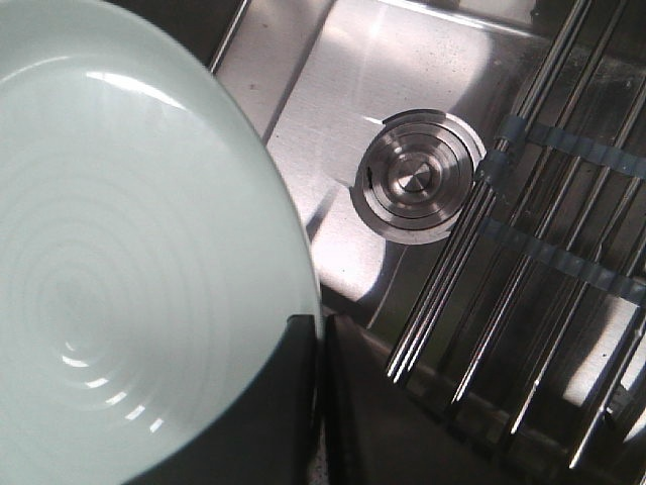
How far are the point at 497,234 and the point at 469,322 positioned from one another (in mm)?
109

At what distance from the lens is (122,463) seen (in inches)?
5.61

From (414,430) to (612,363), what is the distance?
1.108 ft

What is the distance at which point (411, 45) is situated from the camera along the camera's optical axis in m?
0.53

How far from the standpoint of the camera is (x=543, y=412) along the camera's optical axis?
42.1 centimetres

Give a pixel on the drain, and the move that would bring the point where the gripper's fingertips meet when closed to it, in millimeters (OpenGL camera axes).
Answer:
(416,179), offset (95, 78, -385)

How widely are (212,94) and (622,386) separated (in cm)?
36.9

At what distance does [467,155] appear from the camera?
49.6cm

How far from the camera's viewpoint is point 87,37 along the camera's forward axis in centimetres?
14.1

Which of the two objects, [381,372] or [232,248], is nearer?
[381,372]

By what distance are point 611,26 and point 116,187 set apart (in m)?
0.34

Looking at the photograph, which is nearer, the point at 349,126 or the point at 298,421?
the point at 298,421

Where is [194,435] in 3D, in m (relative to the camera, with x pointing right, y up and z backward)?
(-0.035, -0.057, -0.136)

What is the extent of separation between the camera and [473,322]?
1.454 ft

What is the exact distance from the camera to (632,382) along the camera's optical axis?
35.9cm

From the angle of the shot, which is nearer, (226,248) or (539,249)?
(226,248)

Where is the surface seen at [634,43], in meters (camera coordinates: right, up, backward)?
(0.253, 0.148, -0.408)

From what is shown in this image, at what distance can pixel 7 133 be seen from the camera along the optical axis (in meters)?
0.16
